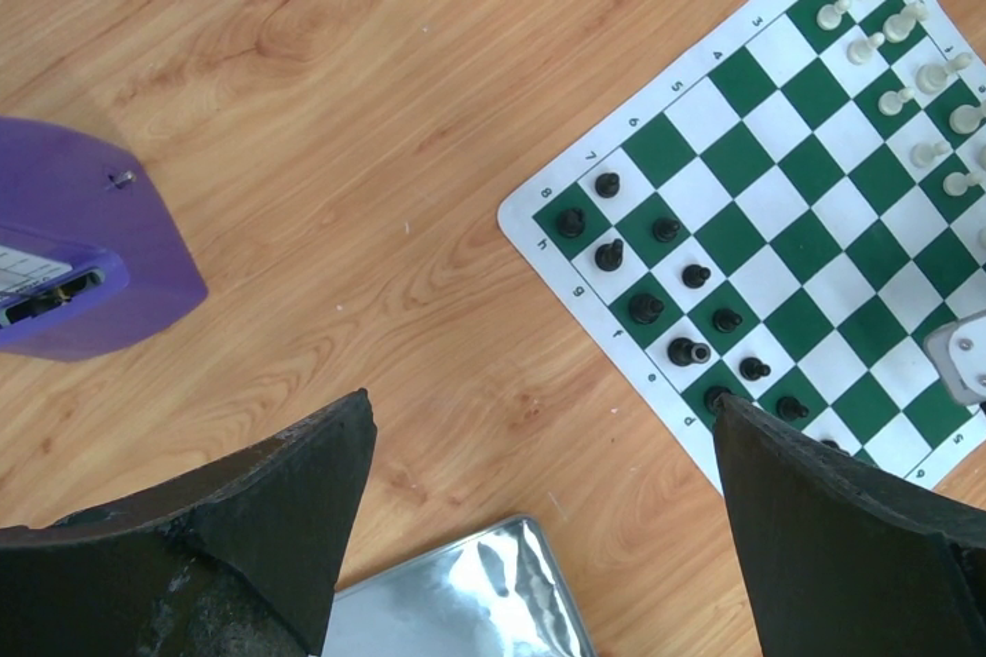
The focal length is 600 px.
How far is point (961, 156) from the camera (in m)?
0.410
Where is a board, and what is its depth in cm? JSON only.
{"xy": [755, 150], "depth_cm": 39.4}
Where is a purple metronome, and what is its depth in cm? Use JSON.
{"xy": [77, 278], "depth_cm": 29.4}
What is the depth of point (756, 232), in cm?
39.4
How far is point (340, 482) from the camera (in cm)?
12.3
